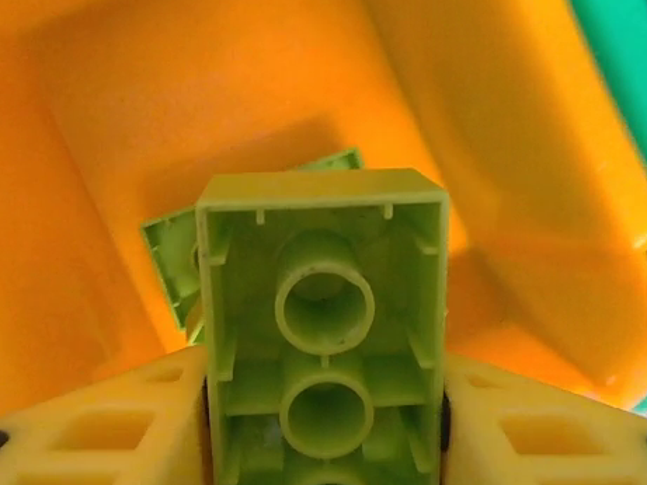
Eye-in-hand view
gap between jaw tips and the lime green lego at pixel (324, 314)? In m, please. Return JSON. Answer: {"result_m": 0.018}
